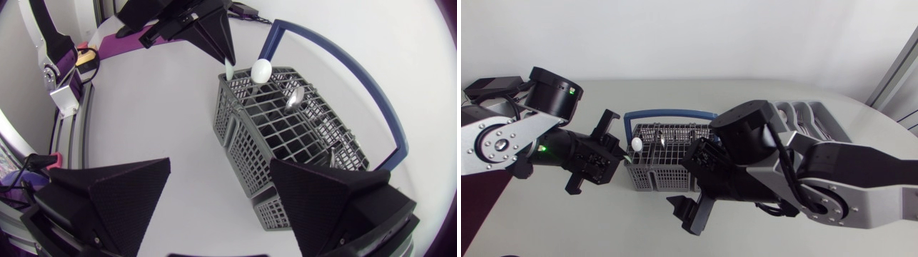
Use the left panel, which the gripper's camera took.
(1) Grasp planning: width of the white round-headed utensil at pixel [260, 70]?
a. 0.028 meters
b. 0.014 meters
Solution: a.
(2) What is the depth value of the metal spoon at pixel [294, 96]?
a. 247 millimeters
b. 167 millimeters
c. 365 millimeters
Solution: b.
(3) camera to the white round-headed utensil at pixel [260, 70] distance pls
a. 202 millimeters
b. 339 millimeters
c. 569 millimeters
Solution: a.
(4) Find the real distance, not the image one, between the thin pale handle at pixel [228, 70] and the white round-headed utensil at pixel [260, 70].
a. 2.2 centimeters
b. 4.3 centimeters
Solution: b.
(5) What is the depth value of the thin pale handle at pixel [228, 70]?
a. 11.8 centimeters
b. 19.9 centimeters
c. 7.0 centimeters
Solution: b.
